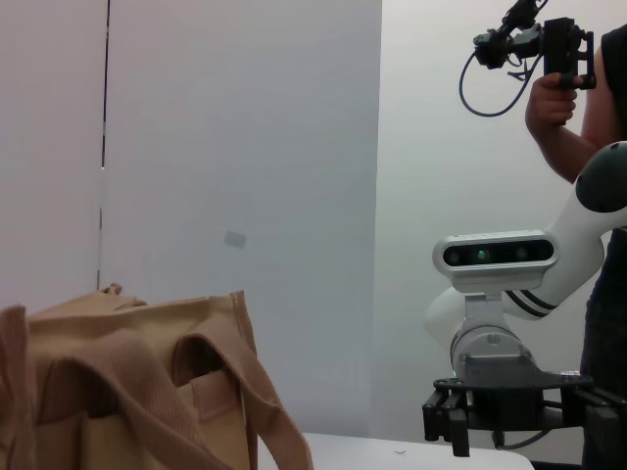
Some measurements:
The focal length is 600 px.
Straight-line distance, the spot at pixel (166, 93) to the spot at pixel (478, 135)? I need it in centimetres. Roughly is fine.
103 centimetres
Tell me how far into the scene the spot at pixel (317, 366) sits, measured from the camera. I need it in centimetres. Roughly is fine.
80 centimetres
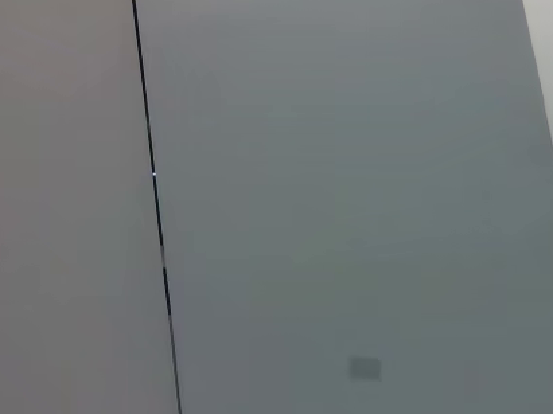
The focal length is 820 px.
Straight-line distance, the spot at pixel (178, 270) to the spot at pixel (386, 156)? I need it in centimetres. Roughly is fine.
24 centimetres
Tell me how far into the scene the spot at pixel (69, 231) sits, measured from the camera. I need it in centimetres. Roughly is fine.
72 centimetres
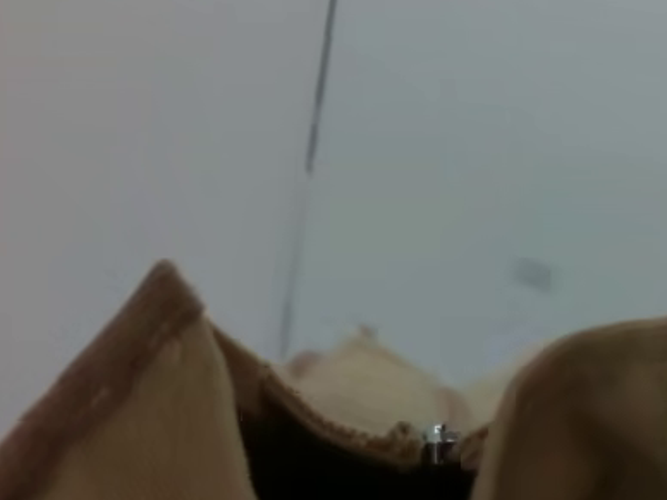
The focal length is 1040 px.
Straight-line distance, the spot at pixel (334, 35) to the spot at pixel (281, 277)? I need it in centimetres. Roughly is fine.
21 centimetres
Tell me how far into the scene the spot at pixel (98, 145) sits, measured from the camera. I need it in centimetres. Roughly is fine.
62 centimetres
